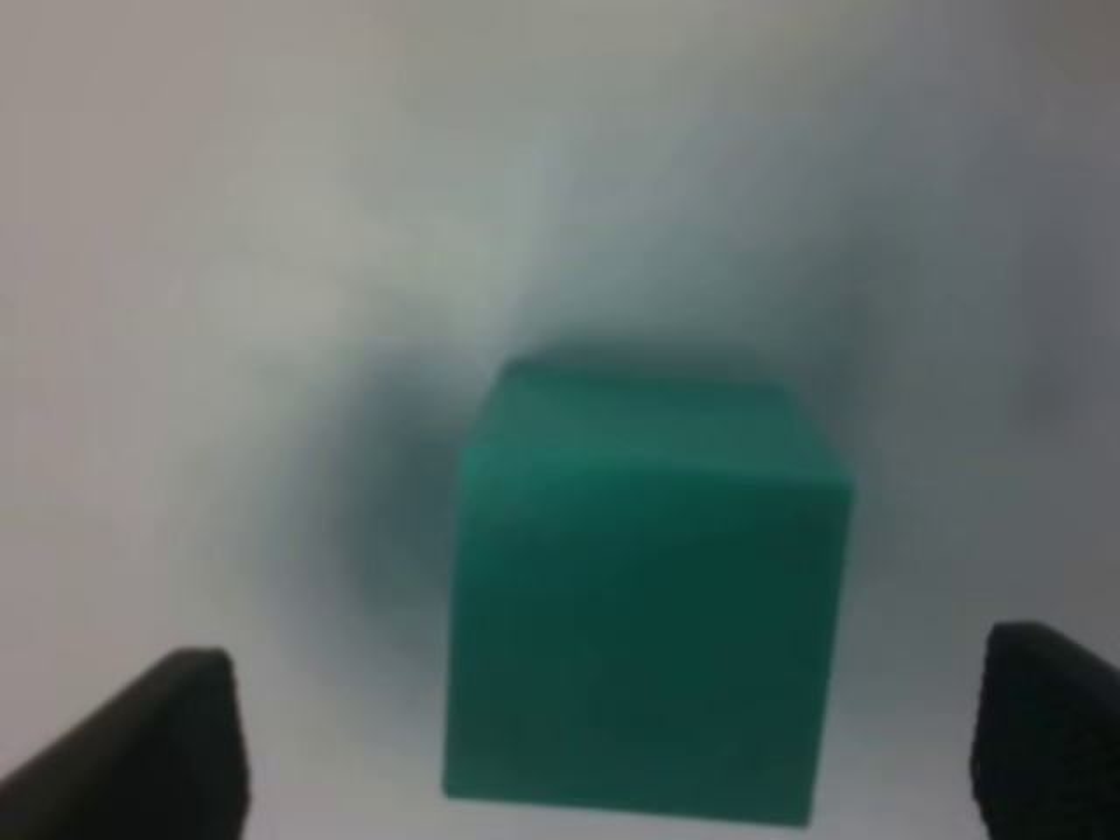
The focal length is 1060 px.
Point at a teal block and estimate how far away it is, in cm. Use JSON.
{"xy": [646, 595], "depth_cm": 10.7}
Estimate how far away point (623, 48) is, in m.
0.14
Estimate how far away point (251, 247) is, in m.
0.14
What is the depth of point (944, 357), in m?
0.14
